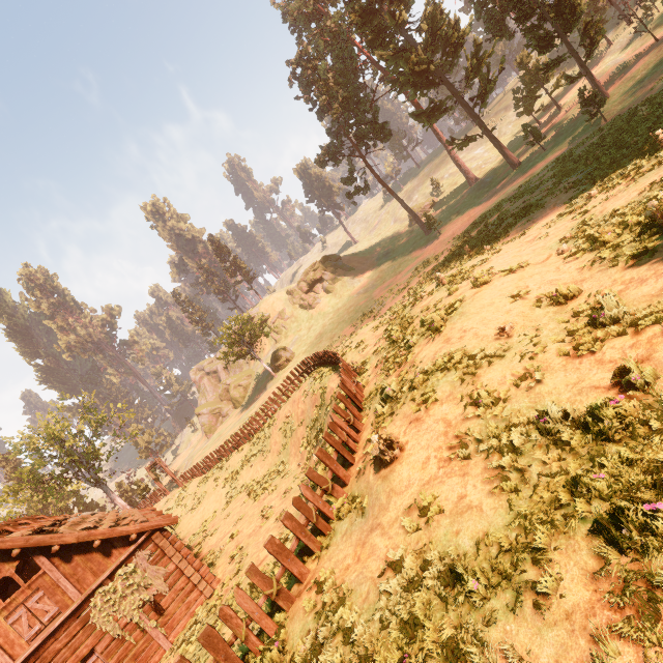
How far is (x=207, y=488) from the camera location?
2759 cm

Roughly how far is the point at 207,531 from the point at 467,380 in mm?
20791

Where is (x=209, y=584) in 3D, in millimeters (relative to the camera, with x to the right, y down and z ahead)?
(-5023, 10452, 13680)

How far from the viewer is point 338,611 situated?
229 inches

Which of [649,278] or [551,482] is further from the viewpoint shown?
[649,278]

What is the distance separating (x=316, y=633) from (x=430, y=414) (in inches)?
188

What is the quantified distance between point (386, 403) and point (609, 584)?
6545 millimetres

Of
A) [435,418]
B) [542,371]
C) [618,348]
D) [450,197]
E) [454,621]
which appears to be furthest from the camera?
[450,197]

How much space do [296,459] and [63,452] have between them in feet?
94.3

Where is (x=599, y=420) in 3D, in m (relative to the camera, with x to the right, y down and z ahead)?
(4.20, 1.39, 5.20)

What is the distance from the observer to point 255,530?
15.7 metres

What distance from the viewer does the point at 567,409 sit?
570 centimetres

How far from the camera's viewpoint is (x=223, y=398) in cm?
5772

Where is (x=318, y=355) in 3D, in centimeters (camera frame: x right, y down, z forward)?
(-82, 154, 2103)

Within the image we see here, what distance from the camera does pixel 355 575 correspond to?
6.13 meters

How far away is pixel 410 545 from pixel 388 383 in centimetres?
586

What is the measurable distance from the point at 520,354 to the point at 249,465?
22.4m

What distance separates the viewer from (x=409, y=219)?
6056cm

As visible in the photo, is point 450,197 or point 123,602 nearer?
point 123,602

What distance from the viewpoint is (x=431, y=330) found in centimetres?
1136

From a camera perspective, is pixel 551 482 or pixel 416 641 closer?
pixel 416 641

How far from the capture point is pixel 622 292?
24.4 ft

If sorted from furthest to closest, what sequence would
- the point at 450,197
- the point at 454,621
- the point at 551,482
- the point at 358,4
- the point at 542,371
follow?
1. the point at 450,197
2. the point at 358,4
3. the point at 542,371
4. the point at 551,482
5. the point at 454,621
